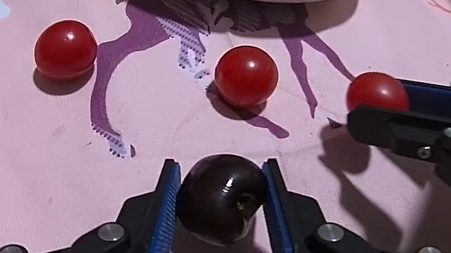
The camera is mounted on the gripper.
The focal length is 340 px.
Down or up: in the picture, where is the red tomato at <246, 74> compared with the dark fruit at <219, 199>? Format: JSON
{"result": "up"}
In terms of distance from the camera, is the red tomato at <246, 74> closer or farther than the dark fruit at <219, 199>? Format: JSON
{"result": "farther"}
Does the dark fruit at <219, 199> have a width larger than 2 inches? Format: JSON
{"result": false}
